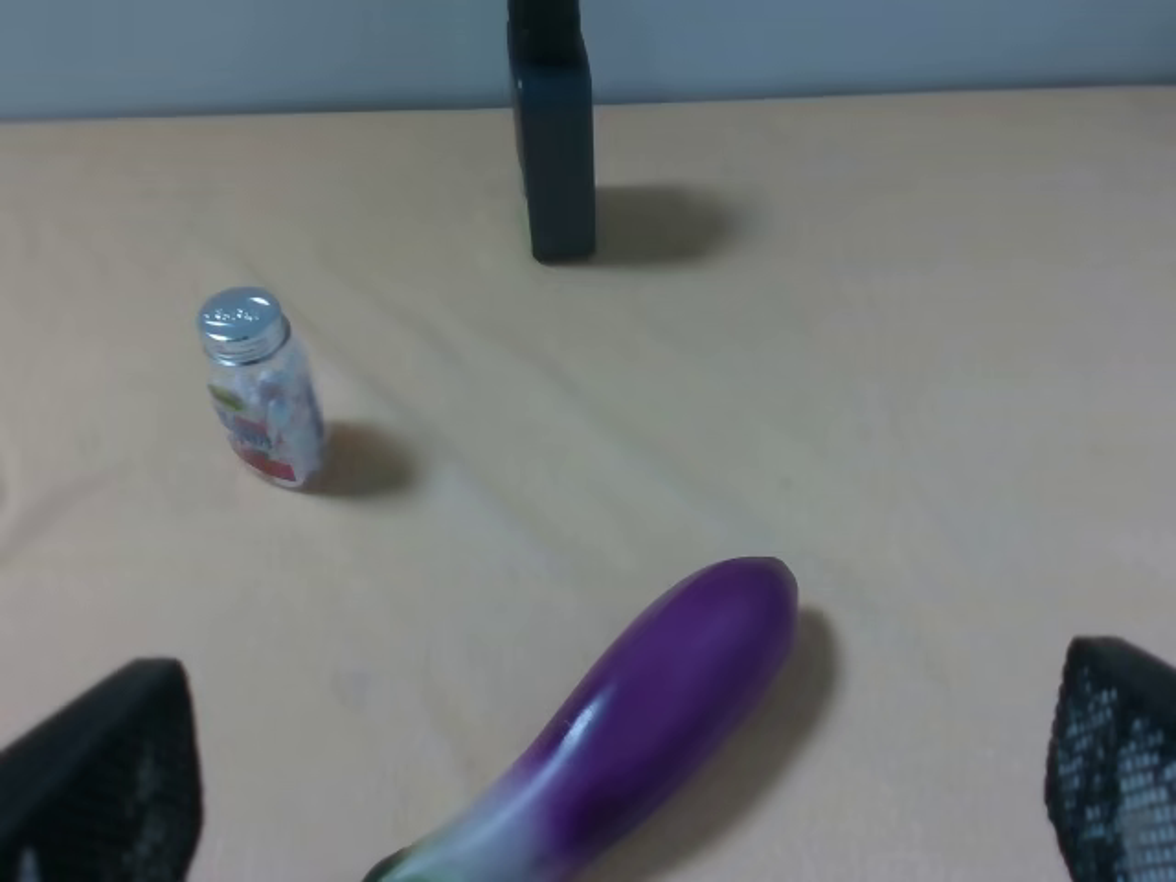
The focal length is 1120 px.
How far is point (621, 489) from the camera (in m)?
0.490
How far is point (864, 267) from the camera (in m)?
0.591
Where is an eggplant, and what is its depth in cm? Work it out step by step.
Location: (691, 666)
Endpoints: (560, 708), (654, 807)
Size in pixels = sqrt((654 - 560)^2 + (807 - 708)^2) = 137 px
Real size: about 4.4 cm
Depth = focal length * real size / size in pixels = 1120 * 4.4 / 137 = 36.0 cm
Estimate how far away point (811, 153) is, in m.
0.660
